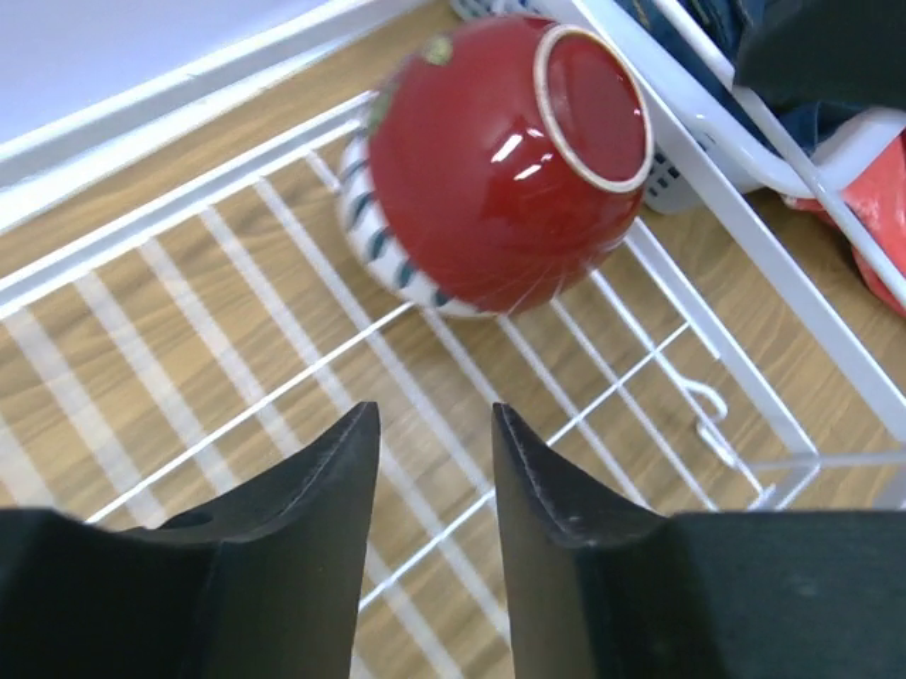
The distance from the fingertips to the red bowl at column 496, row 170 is 8.1cm.
